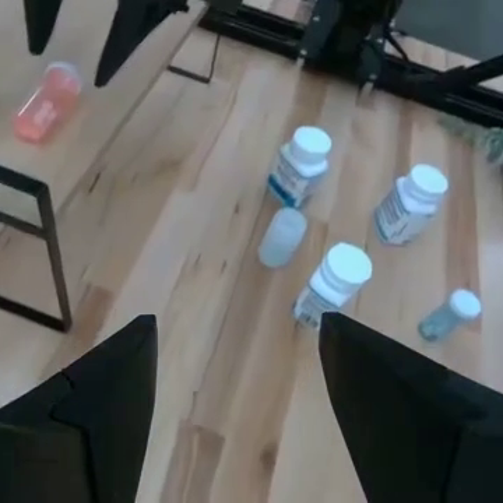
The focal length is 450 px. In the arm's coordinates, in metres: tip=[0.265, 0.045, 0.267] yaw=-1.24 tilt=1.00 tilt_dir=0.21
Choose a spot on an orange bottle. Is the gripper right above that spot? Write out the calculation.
Orange bottle: at (48, 102)
Going straight down, the gripper lands: below the picture
Gap right in the picture ~ -0.100 m
Gap up in the picture ~ 0.233 m
Picture right, in the arm's axes = (cos(yaw), sin(yaw)) = (cos(-1.24), sin(-1.24)) = (0.325, -0.946)
Picture up, in the arm's axes = (-sin(yaw), cos(yaw)) = (0.946, 0.325)
Move = gap right * picture right + gap up * picture up = -0.100 * (0.325, -0.946) + 0.233 * (0.946, 0.325) = (0.188, 0.170) m
New position = tip + move = (0.265, 0.045) + (0.188, 0.170) = (0.453, 0.215) m
Distance to move = sqrt(0.188**2 + 0.170**2) = 0.253 m
Lined up (within 0.02 m)? 0.253 >= 0.02, so no
